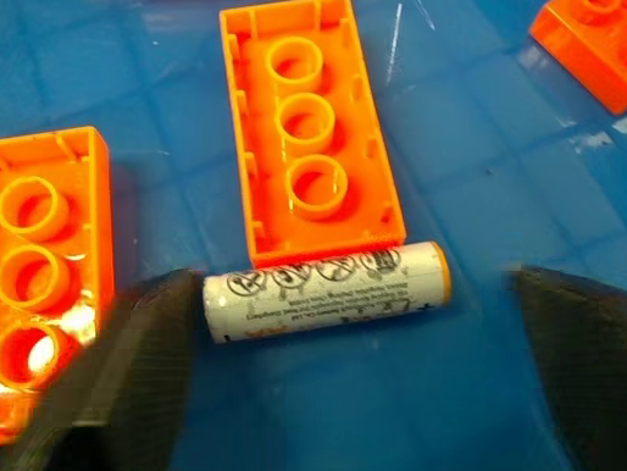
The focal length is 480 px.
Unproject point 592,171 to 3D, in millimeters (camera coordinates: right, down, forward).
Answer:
(67, -15, 120)

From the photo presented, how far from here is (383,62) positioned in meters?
0.13

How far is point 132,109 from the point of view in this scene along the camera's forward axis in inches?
4.70

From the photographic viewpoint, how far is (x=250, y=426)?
0.09 meters

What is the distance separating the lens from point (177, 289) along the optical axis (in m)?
0.08

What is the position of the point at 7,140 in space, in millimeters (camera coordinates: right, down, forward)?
(-65, -20, 98)

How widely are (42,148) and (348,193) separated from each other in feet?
0.22

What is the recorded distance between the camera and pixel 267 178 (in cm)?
10.8

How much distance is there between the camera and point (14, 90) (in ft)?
0.40

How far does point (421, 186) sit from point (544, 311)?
0.04m

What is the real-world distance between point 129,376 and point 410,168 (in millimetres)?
80

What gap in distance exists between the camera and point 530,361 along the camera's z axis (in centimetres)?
10.1

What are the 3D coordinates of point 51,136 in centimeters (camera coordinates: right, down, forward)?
(-5.6, -2.1, 9.9)

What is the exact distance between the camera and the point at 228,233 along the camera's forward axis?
10.8cm

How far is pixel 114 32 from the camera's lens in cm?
13.0

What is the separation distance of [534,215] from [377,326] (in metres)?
0.05

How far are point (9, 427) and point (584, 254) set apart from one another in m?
0.12

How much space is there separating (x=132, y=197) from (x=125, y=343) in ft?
0.17

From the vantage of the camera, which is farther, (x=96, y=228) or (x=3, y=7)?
(x=3, y=7)
